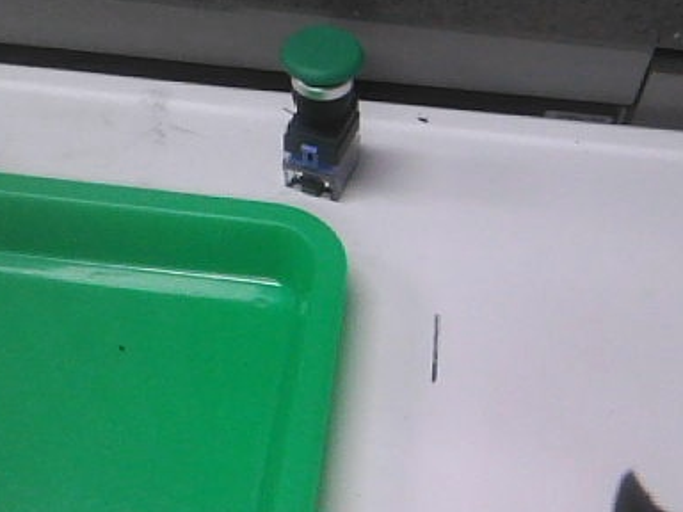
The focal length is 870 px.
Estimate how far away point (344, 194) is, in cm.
44.9
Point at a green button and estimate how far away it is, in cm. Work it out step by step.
Position in the image: (322, 56)
Edge pixels: (281, 56), (363, 56)
Apparent size = 363 − 281 = 82 px
Actual size ≈ 3.7 cm
Distance = focal length × actual size / apparent size = 870 × 3.7 / 82 = 39.3 cm
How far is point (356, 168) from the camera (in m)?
0.462
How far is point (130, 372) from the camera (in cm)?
37.4
